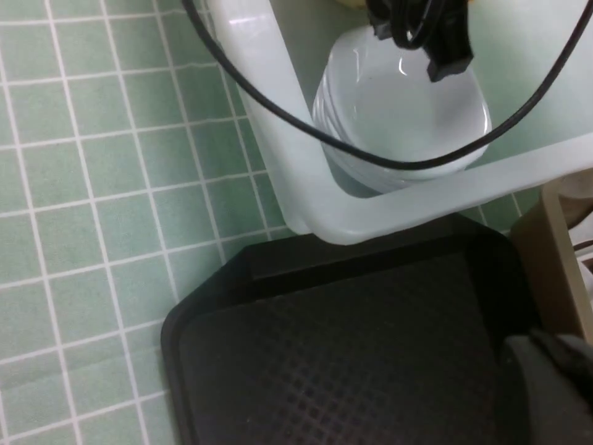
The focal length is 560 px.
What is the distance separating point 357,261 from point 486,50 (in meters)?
0.270

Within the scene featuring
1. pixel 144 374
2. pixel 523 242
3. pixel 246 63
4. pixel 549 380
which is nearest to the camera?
pixel 549 380

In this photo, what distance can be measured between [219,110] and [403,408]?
0.906 feet

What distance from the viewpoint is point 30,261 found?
39.3cm

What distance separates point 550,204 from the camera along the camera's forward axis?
39.5cm

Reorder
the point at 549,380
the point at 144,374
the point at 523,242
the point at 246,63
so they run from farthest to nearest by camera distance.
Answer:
1. the point at 523,242
2. the point at 144,374
3. the point at 246,63
4. the point at 549,380

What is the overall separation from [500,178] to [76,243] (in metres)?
0.288

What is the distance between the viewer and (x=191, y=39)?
471 millimetres

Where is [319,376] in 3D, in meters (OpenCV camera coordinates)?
(0.017, 0.114, 0.415)

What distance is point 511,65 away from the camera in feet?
1.799

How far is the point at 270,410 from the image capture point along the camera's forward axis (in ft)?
1.312

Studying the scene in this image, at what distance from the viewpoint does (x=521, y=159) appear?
34.9 centimetres

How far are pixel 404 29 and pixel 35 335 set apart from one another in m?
0.300

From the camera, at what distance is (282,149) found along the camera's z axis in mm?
306

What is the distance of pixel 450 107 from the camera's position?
1.479ft

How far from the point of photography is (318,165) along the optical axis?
1.009 ft

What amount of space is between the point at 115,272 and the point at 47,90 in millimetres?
145

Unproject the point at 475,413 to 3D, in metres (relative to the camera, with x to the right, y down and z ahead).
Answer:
(0.143, 0.153, 0.439)

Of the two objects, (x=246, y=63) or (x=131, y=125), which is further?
(x=131, y=125)

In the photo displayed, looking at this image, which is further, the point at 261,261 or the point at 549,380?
the point at 261,261

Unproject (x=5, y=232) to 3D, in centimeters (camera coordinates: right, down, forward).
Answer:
(-19.5, 0.7, 39.4)

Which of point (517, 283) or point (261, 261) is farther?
point (517, 283)

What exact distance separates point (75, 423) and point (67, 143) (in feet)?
0.638
